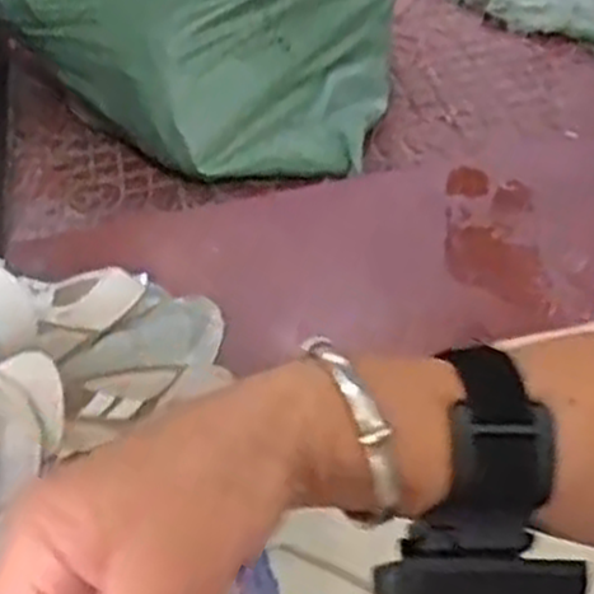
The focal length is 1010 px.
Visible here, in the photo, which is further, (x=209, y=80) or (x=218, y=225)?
(x=209, y=80)

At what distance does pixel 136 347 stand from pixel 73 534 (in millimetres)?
680

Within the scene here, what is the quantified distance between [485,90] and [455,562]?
4.540ft

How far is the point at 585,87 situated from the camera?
161.0cm

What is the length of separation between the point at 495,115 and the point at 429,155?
0.143m

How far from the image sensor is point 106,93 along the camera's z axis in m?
1.433

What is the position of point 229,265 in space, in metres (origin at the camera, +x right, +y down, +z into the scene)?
(-0.087, -0.041, 1.293)

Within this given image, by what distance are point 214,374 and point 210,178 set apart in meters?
0.567

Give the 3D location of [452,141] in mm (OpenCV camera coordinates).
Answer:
(231, -232, 1502)

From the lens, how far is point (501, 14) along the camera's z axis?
182.6 cm

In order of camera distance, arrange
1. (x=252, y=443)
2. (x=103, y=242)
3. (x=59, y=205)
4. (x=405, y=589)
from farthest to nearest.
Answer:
1. (x=59, y=205)
2. (x=103, y=242)
3. (x=405, y=589)
4. (x=252, y=443)

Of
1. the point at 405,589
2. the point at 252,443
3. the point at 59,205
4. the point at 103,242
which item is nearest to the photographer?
the point at 252,443

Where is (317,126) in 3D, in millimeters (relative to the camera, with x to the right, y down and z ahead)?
(28, -240, 1412)

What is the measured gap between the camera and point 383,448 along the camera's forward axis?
1.033ft

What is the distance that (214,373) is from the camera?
915mm

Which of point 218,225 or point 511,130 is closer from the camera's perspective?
point 218,225

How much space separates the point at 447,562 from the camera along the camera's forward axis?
332mm

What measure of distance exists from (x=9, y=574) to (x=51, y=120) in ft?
4.756

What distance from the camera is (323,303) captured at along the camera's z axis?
131.4 centimetres

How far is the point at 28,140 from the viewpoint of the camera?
1.587m

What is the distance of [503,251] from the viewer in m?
1.259

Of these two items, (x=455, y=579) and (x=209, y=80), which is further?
(x=209, y=80)

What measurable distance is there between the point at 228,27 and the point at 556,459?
1.205m
